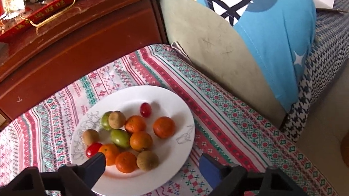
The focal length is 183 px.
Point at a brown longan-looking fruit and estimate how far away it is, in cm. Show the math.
Position in the image: (147, 160)
Edge pixels: (137, 165), (156, 155)
Size in pixels = sqrt((156 - 137)^2 + (165 - 155)^2) = 21 px
True size ≈ 2.8 cm
Distance = focal length * true size / size in pixels = 183 * 2.8 / 21 = 24.4 cm
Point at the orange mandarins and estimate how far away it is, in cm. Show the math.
Position in the image: (126, 161)
Edge pixels: (124, 151), (128, 173)
Size in pixels = sqrt((128 - 124)^2 + (173 - 151)^2) = 22 px
True size ≈ 3.0 cm
Distance = focal length * true size / size in pixels = 183 * 3.0 / 22 = 25.0 cm
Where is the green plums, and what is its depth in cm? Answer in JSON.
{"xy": [119, 138], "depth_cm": 25.8}
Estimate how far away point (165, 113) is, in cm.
29.6
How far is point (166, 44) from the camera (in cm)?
44.6
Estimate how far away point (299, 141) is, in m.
0.308
